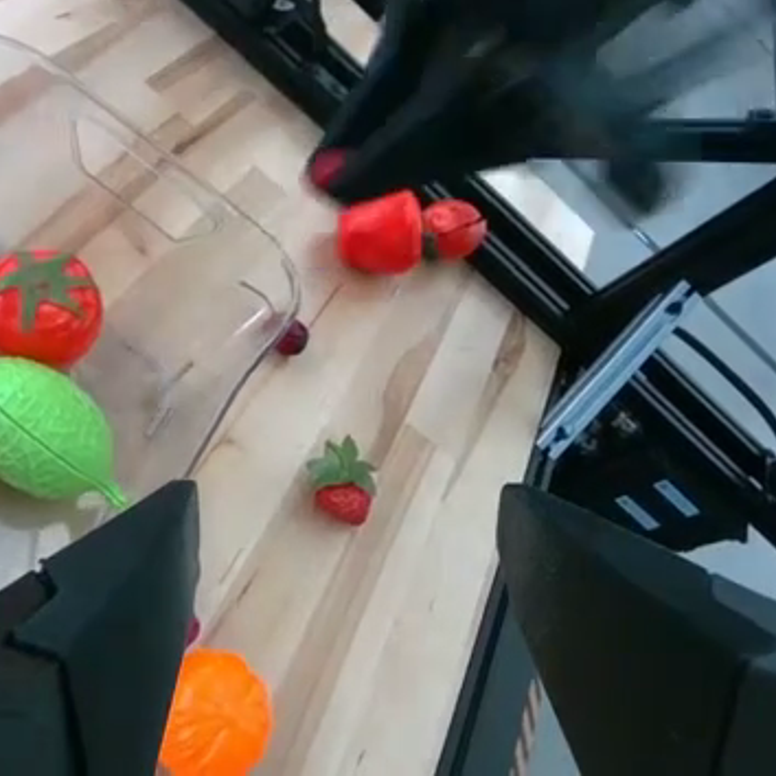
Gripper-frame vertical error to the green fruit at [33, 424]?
down by 2.1 inches

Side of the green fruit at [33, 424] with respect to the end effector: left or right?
left

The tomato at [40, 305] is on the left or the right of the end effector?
left

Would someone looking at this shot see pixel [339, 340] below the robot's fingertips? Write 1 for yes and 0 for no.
0

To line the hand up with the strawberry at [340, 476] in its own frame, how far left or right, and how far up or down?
right by 0.7 inches, down by 4.5 inches

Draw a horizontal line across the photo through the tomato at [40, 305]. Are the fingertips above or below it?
below

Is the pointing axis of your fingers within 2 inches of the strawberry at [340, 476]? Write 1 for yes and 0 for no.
0

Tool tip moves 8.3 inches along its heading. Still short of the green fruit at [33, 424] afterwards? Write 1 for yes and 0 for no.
0

